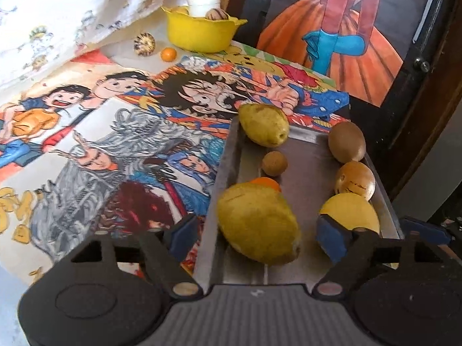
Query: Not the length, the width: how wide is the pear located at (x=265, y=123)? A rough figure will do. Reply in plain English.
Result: My estimate is 6cm.
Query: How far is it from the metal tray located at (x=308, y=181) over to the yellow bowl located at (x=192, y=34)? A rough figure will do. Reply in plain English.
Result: Roughly 43cm.
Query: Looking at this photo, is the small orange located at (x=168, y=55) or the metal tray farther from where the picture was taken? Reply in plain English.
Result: The small orange is farther.
